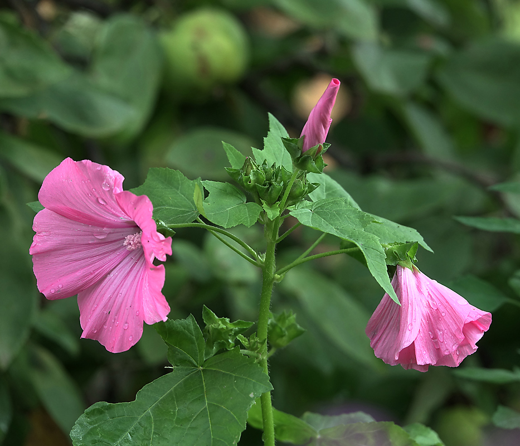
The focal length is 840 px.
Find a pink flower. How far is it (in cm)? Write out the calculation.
Pixel: (99, 251)
Opposite edges: (66, 159), (134, 343)
Apparent size = √((134 - 66)² + (343 - 159)²) = 196 px
Physical size ≈ 7.2 cm
Distance from the camera = focal length × physical size / apparent size = 840 × 7.2 / 196 = 30.9 cm
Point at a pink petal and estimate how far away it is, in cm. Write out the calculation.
Pixel: (73, 253)
Opposite edges: (32, 260), (138, 230)
Apparent size = √((138 - 32)² + (260 - 230)²) = 110 px
Physical size ≈ 4.1 cm
Distance from the camera = focal length × physical size / apparent size = 840 × 4.1 / 110 = 31.3 cm
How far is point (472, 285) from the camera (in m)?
0.402
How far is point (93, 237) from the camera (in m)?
0.322
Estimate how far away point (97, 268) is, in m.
0.314
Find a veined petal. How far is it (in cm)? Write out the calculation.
Pixel: (123, 303)
Opposite edges: (94, 339), (161, 265)
Apparent size = √((161 - 94)² + (339 - 265)²) = 100 px
Physical size ≈ 3.6 cm
Distance from the camera = focal length × physical size / apparent size = 840 × 3.6 / 100 = 30.2 cm
